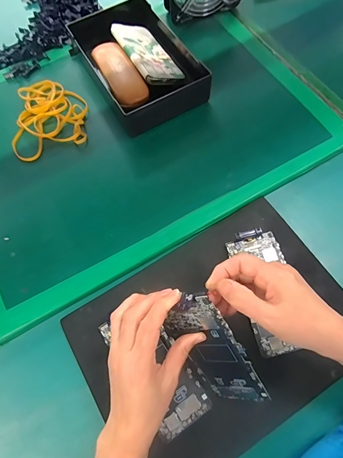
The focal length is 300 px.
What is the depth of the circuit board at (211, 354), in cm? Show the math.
Edges: (182, 292), (263, 401)
Physical size: about 14.5 cm
Apparent size = sqrt((263 - 182)^2 + (401 - 292)^2) = 136 px
Depth = focal length * physical size / apparent size = 300 * 14.5 / 136 = 32.0 cm
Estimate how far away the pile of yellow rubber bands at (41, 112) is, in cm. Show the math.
Edges: (38, 82), (37, 159)
Physical size: about 13.9 cm
Apparent size = sqrt((38 - 37)^2 + (159 - 82)^2) = 77 px
Depth = focal length * physical size / apparent size = 300 * 13.9 / 77 = 54.2 cm
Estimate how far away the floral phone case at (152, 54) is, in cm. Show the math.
Edges: (121, 24), (170, 84)
Physical size: about 14.2 cm
Apparent size = sqrt((170 - 121)^2 + (84 - 24)^2) = 77 px
Depth = focal length * physical size / apparent size = 300 * 14.2 / 77 = 55.3 cm
